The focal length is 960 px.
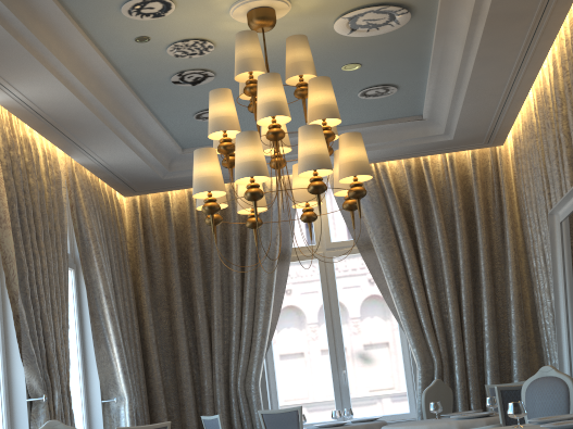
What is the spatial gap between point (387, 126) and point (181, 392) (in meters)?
4.21

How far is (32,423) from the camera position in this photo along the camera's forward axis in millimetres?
8754

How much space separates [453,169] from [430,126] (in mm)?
957

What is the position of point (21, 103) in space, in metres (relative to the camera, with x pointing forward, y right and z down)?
(8.64, -2.39, -1.00)

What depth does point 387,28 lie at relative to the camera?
857 cm

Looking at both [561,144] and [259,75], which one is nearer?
[259,75]

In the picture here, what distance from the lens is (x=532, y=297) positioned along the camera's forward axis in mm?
12191

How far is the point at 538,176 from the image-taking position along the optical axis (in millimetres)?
10841

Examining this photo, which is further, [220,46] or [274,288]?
[274,288]

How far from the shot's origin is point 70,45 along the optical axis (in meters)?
7.97

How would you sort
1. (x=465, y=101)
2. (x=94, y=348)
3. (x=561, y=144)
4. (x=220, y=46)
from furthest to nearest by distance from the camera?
(x=94, y=348)
(x=465, y=101)
(x=561, y=144)
(x=220, y=46)

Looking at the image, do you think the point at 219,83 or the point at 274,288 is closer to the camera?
the point at 219,83

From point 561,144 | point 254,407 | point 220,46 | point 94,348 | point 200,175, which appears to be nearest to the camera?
point 200,175

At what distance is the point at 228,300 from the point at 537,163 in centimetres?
426

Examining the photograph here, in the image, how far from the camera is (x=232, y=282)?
12.4 m

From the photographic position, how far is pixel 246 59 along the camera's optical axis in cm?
742

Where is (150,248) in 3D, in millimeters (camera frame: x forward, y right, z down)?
(12763, -1809, 449)

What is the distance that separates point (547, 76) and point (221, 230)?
4.78 metres

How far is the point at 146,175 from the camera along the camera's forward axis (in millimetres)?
11725

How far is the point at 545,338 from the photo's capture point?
449 inches

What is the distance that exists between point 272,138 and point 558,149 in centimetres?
356

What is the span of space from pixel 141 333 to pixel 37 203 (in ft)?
11.5

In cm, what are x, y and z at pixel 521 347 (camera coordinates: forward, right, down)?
(1182, 286, 162)
